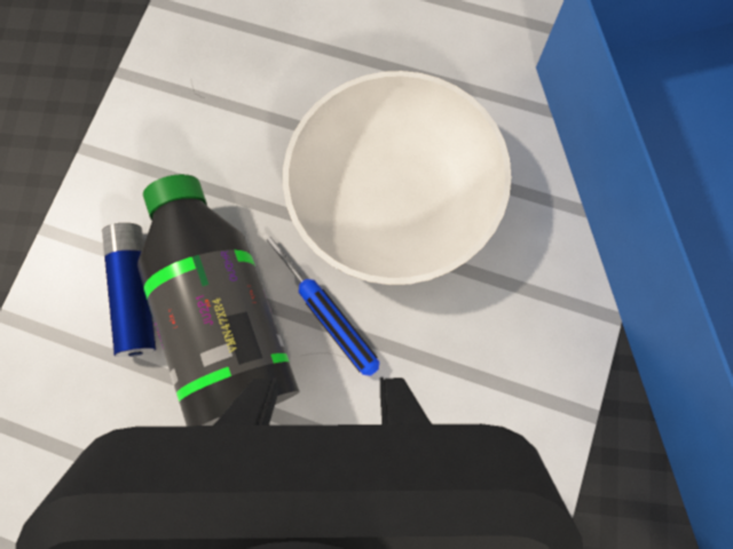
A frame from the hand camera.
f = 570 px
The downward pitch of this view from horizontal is 77 degrees.
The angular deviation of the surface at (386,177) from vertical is 90 degrees.
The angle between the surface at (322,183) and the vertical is 51 degrees.
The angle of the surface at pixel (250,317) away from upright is 42 degrees.
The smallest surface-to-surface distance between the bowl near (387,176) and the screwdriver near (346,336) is 1.7 cm.
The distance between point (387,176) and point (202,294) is 12.5 cm.
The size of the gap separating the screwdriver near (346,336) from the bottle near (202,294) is 1.4 cm.
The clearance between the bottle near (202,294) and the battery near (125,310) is 0.8 cm.
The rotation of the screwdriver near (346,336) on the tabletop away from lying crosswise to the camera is 52 degrees.
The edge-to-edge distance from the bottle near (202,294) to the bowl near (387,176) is 2.7 cm.
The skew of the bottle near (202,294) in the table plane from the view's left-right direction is 69 degrees.
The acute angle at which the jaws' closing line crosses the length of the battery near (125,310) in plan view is 79 degrees.
